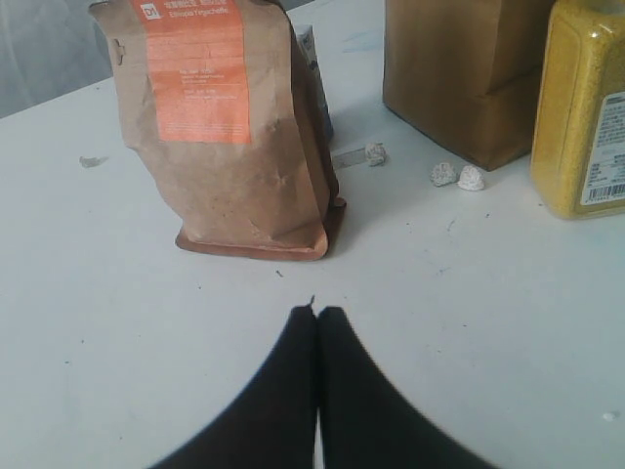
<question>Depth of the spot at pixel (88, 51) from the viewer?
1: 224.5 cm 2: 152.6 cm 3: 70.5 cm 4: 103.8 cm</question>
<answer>3: 70.5 cm</answer>
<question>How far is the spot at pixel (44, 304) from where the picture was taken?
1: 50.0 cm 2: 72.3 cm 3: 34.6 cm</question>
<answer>3: 34.6 cm</answer>
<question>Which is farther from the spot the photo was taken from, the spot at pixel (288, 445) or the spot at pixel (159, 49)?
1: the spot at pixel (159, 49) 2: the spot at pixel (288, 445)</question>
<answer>1: the spot at pixel (159, 49)</answer>
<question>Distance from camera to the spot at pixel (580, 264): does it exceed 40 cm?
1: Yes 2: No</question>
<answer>2: No</answer>
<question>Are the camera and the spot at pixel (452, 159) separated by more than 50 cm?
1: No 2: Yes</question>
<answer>1: No</answer>
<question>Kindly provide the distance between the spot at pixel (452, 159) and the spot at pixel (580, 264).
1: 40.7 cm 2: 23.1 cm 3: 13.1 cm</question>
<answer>3: 13.1 cm</answer>
